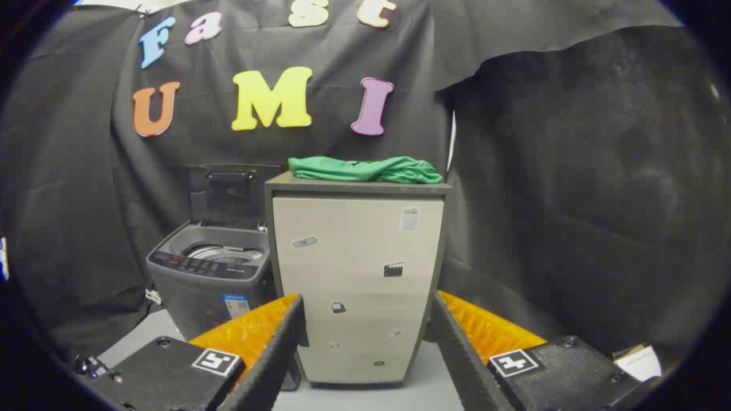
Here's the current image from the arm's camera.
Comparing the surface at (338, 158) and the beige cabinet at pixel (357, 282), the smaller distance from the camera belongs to the beige cabinet at pixel (357, 282).
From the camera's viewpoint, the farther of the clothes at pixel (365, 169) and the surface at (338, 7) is the surface at (338, 7).
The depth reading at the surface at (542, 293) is fifty-five centimetres.
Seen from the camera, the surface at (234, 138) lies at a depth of one hundred centimetres.
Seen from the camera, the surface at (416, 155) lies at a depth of one hundred eight centimetres.
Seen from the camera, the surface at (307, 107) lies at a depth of one hundred one centimetres.
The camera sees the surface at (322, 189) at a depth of forty-seven centimetres.
